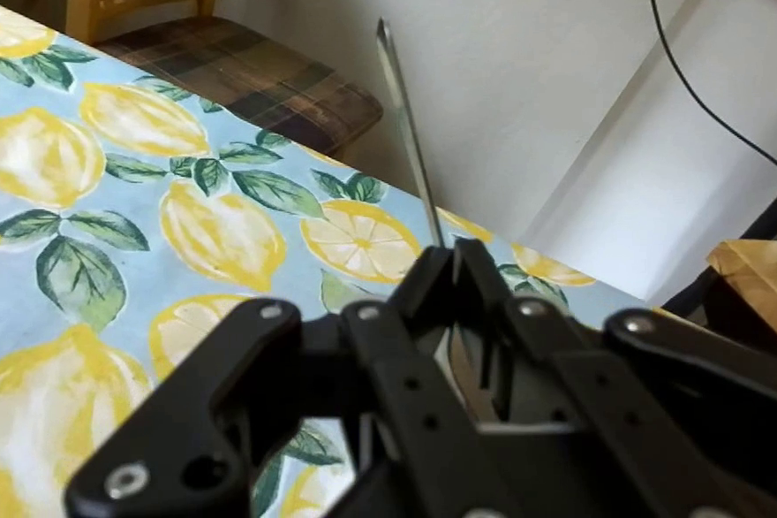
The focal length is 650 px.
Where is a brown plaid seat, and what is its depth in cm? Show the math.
Location: (204, 52)
Opposite edges: (149, 27), (365, 131)
Size in the image = √((365 − 149)² + (131 − 27)²) = 240 px
Physical size ≈ 44.4 cm
Distance from the camera = focal length × physical size ÷ size in the image = 650 × 44.4 ÷ 240 = 120.2 cm
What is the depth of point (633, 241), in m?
1.52
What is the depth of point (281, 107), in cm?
111.3
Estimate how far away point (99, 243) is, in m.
0.33
